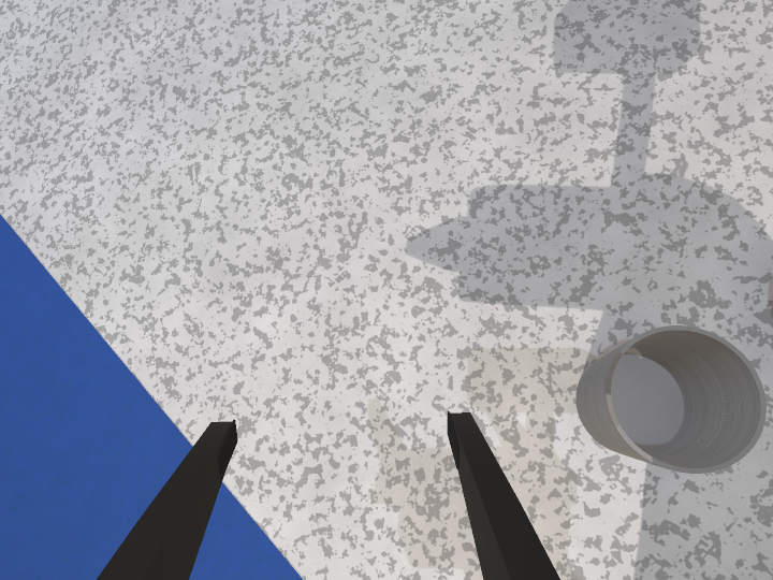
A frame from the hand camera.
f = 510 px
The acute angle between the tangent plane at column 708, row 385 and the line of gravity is 0 degrees.
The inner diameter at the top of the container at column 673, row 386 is 6.1 cm.
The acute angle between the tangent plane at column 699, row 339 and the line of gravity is 0 degrees.
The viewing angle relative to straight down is 18 degrees.
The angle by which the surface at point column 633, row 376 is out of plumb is 90 degrees.
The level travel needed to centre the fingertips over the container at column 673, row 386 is 13.2 cm.
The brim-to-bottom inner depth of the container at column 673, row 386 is 9.9 cm.
